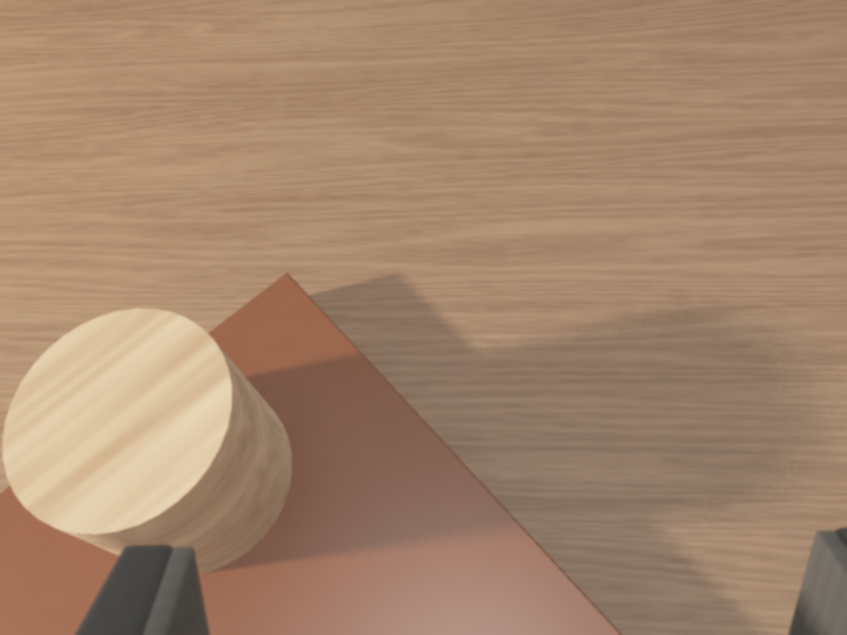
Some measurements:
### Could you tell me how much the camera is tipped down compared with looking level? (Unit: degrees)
Approximately 62 degrees.

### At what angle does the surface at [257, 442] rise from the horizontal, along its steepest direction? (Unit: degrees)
Approximately 90 degrees.

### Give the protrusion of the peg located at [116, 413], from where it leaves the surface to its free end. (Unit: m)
Approximately 0.049m.

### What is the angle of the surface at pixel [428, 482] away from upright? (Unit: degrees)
Approximately 90 degrees.

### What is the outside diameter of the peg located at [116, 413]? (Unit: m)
Approximately 0.054m.

